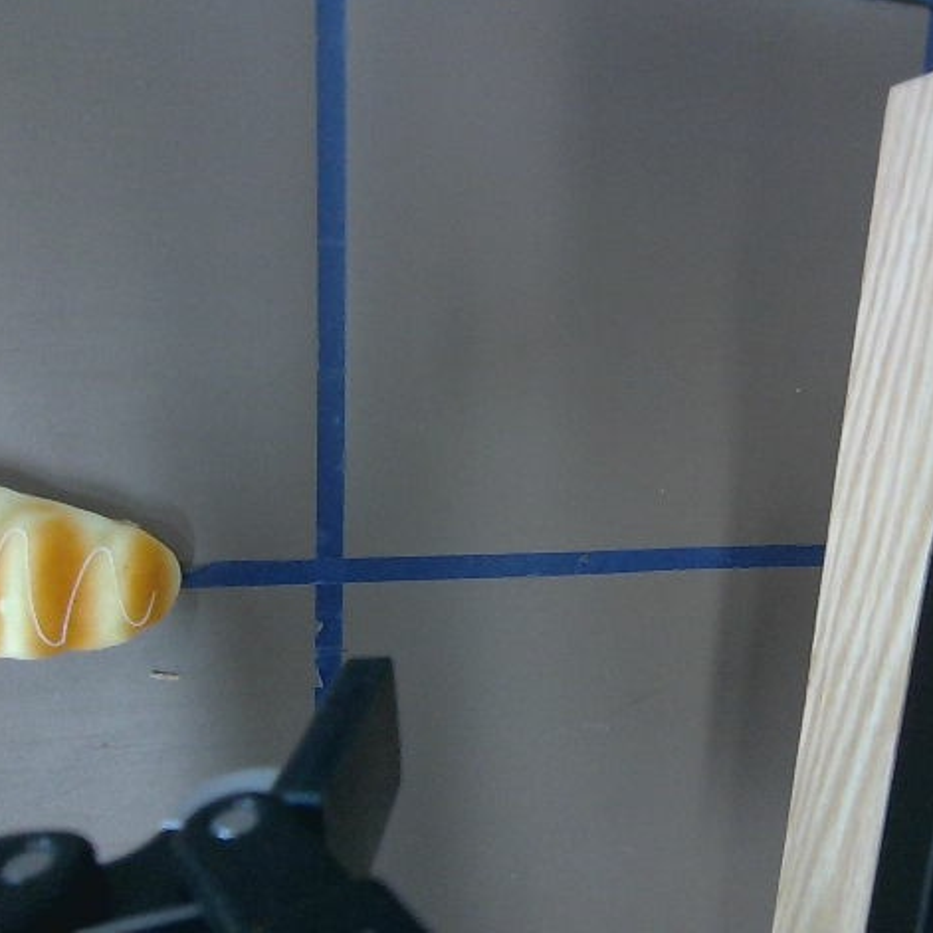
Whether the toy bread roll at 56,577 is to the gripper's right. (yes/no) No.
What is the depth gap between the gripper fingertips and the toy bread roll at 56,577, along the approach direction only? 10.1 cm.
